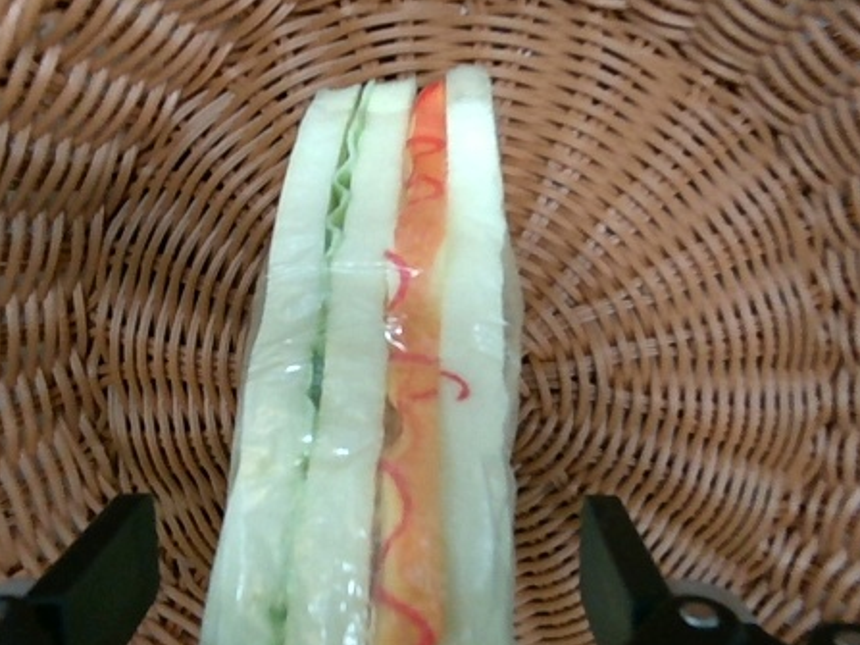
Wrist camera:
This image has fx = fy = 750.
Prompt: Shift the hand to face the plastic-wrapped triangular white-bread sandwich at pixel x=378, y=438: how much over and up or down in centimeters?
Response: right by 0.3, up by 2.9

